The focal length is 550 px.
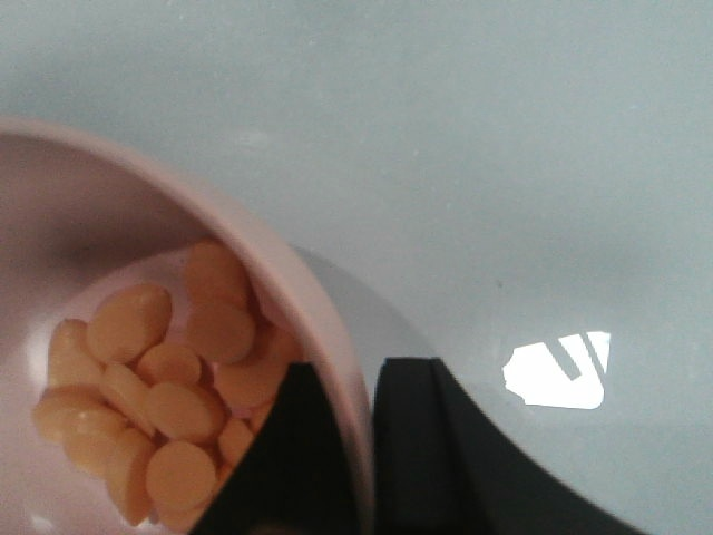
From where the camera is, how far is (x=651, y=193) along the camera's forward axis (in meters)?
0.140

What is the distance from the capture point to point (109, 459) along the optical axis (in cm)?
15.5

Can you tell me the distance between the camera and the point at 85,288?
6.22 inches

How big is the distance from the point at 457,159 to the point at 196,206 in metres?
0.070

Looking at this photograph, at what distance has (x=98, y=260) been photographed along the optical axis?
0.153m

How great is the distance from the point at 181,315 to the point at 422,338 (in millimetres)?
70

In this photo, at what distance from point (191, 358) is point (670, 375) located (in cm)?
13.0

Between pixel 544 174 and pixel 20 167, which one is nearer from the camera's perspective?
pixel 20 167

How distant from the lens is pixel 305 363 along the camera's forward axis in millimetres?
112

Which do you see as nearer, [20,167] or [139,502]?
[20,167]

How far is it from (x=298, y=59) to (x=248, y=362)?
0.271 ft

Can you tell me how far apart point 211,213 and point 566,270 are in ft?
0.312

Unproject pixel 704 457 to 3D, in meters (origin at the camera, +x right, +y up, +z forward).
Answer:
(0.095, -0.055, 0.149)

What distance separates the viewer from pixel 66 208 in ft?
0.444

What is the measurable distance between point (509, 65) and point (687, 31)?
4.1cm

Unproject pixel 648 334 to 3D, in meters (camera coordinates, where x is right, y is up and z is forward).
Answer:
(0.078, -0.021, 0.146)

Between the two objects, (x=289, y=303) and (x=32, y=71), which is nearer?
(x=289, y=303)

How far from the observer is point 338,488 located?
0.077m

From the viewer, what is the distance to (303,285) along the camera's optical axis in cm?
14.6

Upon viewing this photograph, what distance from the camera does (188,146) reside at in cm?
15.6

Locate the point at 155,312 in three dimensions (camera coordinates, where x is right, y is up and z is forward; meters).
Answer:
(-0.057, -0.017, 0.158)
